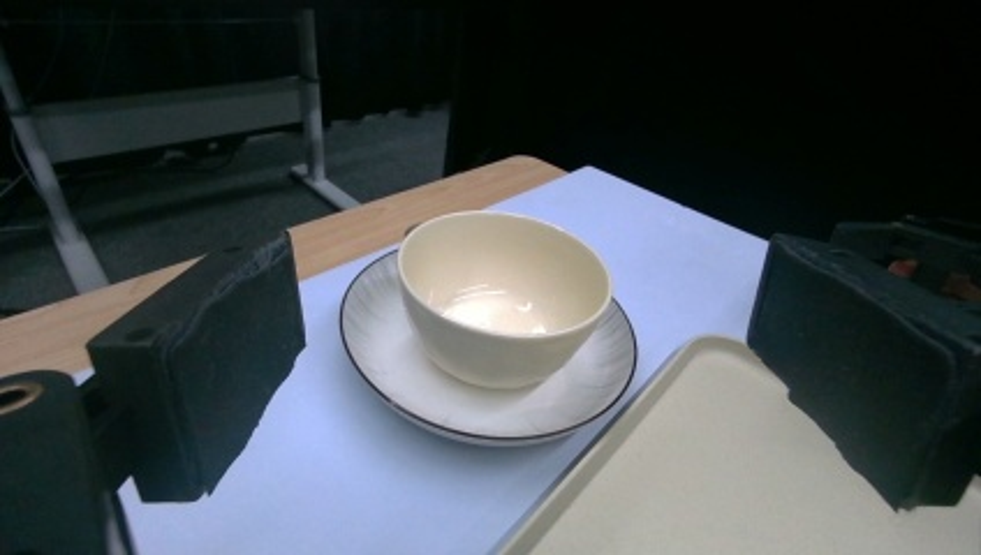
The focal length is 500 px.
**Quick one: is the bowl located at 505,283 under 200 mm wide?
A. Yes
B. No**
A. Yes

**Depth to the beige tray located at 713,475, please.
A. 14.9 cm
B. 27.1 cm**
B. 27.1 cm

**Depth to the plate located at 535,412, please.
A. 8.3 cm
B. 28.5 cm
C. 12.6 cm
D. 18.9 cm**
B. 28.5 cm

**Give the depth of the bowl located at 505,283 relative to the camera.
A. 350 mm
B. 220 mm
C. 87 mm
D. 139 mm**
A. 350 mm

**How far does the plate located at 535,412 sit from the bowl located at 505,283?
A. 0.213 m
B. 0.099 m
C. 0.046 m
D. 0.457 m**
B. 0.099 m

